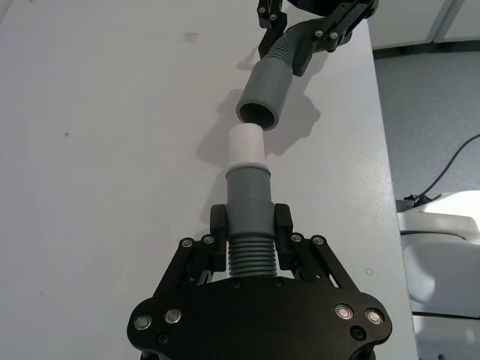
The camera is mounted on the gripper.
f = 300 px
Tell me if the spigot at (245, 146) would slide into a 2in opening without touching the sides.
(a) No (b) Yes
(b)
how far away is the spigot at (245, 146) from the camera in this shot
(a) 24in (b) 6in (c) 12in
(b)
